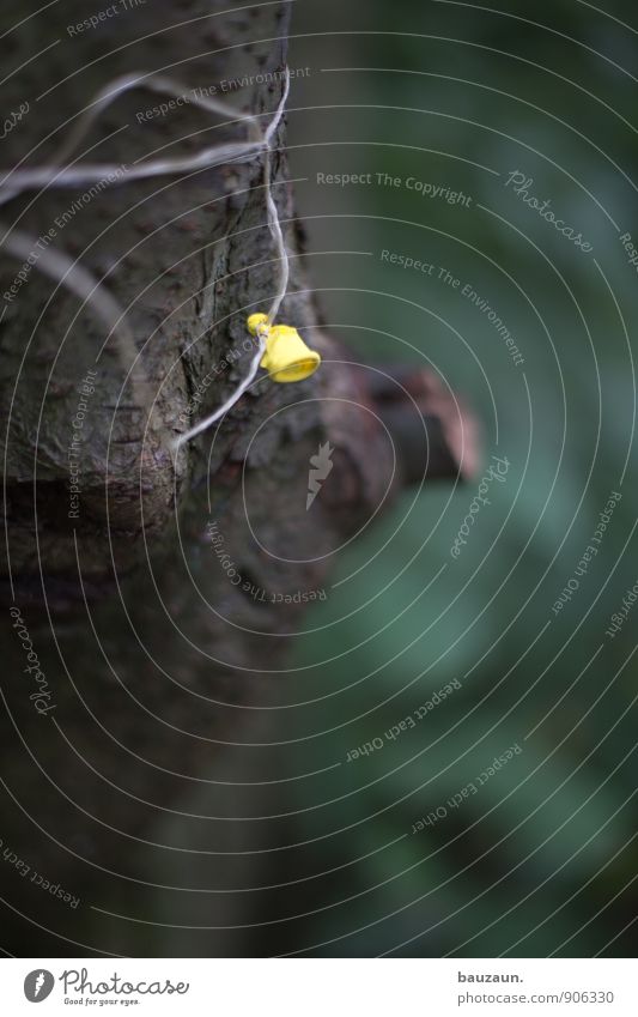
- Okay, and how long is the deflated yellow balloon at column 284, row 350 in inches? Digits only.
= 0.9
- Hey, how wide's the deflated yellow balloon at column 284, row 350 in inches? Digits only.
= 0.5
